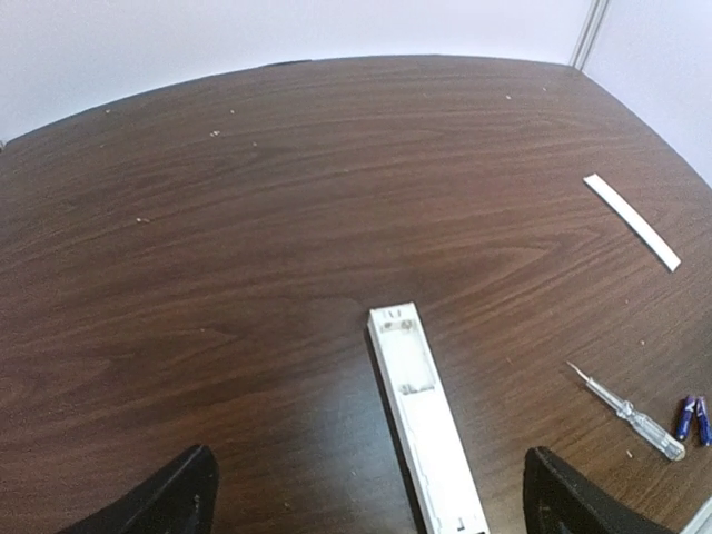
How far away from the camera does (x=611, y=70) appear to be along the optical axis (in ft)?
2.023

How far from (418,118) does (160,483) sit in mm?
442

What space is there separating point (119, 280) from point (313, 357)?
0.173 metres

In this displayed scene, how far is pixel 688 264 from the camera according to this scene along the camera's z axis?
0.326 metres

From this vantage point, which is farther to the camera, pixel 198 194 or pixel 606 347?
pixel 198 194

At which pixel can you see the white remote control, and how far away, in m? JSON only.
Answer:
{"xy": [428, 417], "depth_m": 0.199}

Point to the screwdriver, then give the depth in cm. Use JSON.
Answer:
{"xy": [625, 412], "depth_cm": 22.4}

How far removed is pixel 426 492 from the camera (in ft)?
0.569

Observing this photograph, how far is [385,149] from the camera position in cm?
37.5

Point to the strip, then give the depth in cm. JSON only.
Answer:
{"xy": [632, 220], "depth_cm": 35.1}

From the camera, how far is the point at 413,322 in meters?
0.235

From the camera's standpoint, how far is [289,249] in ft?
0.945

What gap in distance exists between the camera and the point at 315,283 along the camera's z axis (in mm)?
272

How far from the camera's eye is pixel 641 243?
13.16 inches

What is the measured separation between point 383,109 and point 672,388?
430 millimetres

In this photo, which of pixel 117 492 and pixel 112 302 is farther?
pixel 112 302

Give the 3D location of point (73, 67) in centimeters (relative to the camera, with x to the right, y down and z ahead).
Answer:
(-43.7, -31.6, 38.2)

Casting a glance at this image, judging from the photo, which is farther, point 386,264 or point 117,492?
point 386,264

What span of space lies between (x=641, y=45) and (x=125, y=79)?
957mm

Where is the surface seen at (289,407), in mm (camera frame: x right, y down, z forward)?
(-46, 80, 218)
